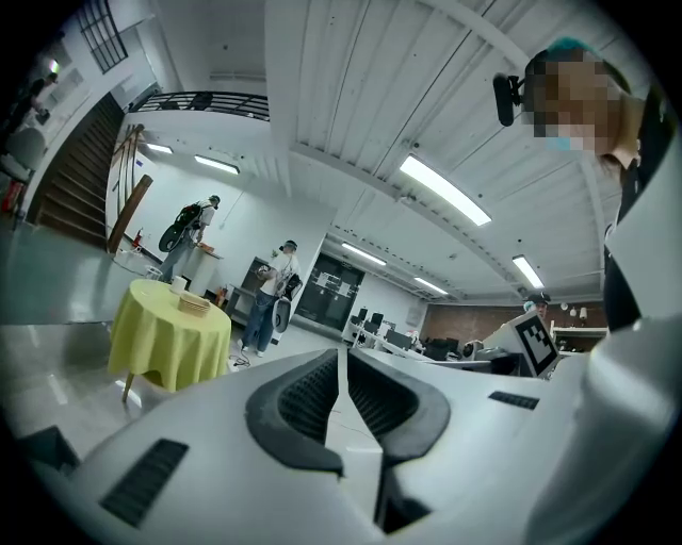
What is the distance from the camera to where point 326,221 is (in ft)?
10.110

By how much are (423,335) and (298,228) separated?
16.614 ft

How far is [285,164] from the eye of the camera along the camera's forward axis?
2.017 metres

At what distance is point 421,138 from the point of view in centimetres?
123.7

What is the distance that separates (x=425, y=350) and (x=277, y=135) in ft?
15.403

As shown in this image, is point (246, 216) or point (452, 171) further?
point (246, 216)

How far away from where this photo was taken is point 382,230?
127.94 inches

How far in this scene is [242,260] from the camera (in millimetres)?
2609

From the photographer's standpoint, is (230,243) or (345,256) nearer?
(230,243)

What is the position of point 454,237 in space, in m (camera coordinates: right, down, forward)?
(1.777, -0.537, 2.161)

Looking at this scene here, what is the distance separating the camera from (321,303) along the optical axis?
4.514 m

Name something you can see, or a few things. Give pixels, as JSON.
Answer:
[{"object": "table", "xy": [172, 334]}]

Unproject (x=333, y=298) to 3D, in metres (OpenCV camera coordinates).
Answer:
(-0.186, 0.753, 4.595)

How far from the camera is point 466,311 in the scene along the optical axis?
408.3cm

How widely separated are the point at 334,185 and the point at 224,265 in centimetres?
236.0

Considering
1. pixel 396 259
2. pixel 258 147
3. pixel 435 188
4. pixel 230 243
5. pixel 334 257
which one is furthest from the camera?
pixel 334 257

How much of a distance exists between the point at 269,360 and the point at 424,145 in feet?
10.357

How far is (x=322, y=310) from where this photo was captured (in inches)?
177.00
